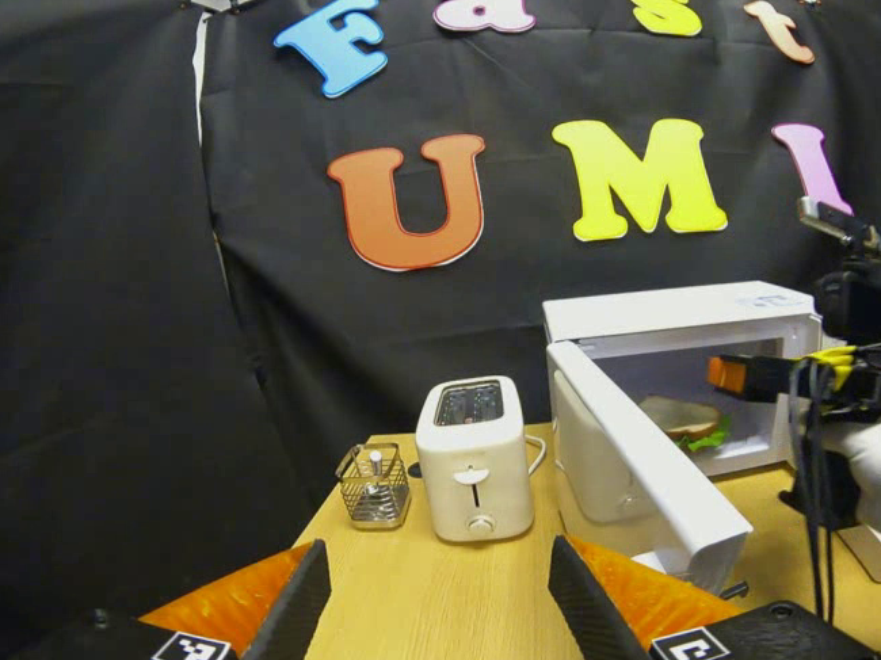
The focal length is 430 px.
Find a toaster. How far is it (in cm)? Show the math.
Pixel: (476, 458)
Edges: (420, 469), (527, 453)
Apparent size = √((527 − 420)² + (469 − 453)²) = 108 px
Physical size ≈ 11.7 cm
Distance from the camera = focal length × physical size ÷ apparent size = 430 × 11.7 ÷ 108 = 46.6 cm
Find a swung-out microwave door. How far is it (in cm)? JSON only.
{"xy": [649, 481], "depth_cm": 18.9}
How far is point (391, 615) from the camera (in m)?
0.37
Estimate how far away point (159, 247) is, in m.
0.66
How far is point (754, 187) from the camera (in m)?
0.72
